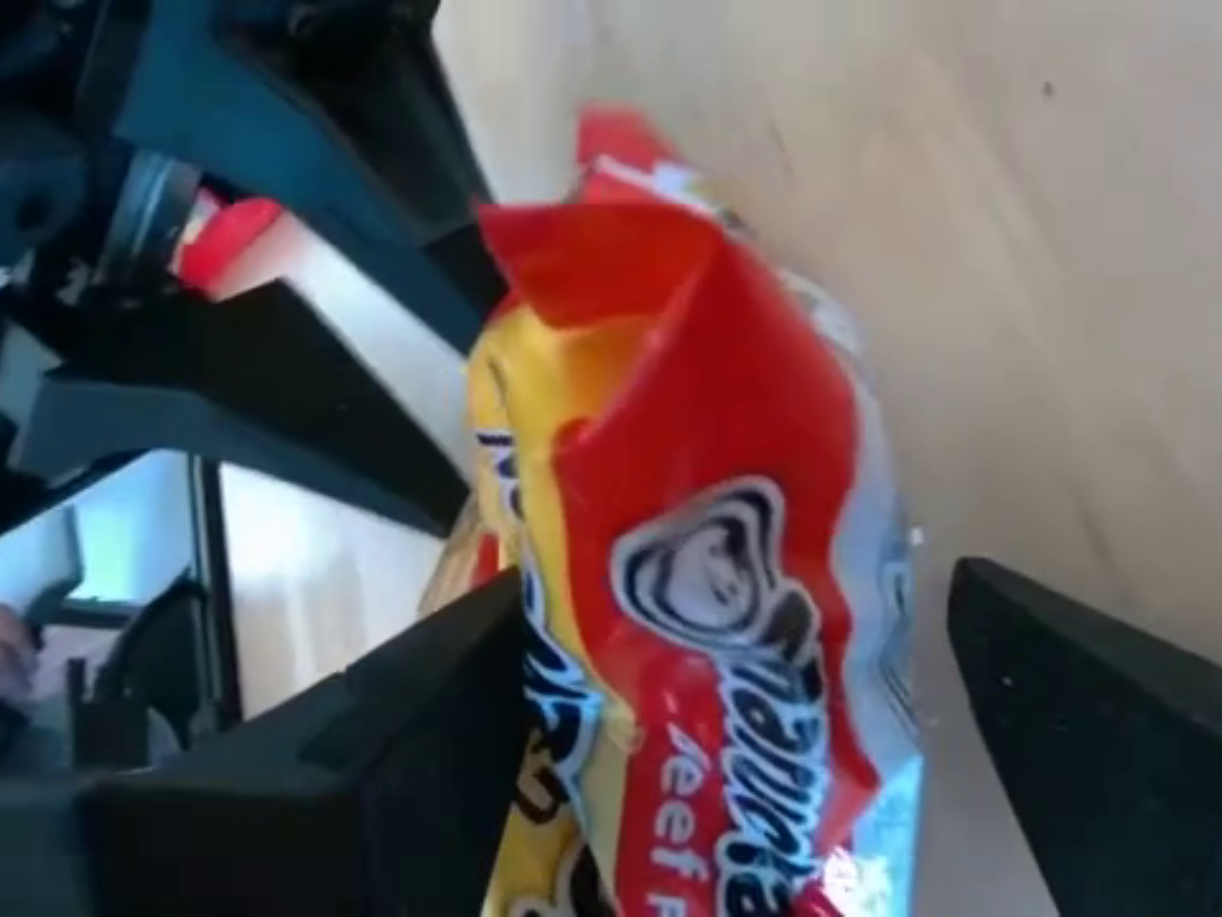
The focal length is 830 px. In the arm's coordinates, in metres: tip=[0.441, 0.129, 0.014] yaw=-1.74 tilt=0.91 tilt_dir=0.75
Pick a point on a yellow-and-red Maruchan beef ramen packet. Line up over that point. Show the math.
Yellow-and-red Maruchan beef ramen packet: at (686, 487)
Spot straight below the gripper: (824, 596)
Error right in the image: about 0.021 m, after correcting for the viewing angle (in raw pixels, the point is left of the landing spot)
Error up in the image: about 0.011 m
Image right, in the arm's axes = (cos(yaw), sin(yaw)) = (cos(-1.74), sin(-1.74)) = (-0.168, -0.986)
Image up, in the arm's axes = (-sin(yaw), cos(yaw)) = (0.986, -0.168)
Move = error right * image right + error up * image up = 0.021 * (-0.168, -0.986) + 0.011 * (0.986, -0.168) = (0.007, -0.023) m
Goal = tip + move = (0.441, 0.129) + (0.007, -0.023) = (0.448, 0.106) m
Length of the move = sqrt(0.007^2 + (-0.023)^2) = 0.024 m
Lined up already (within 0.02 m)? 0.024 >= 0.02, so no
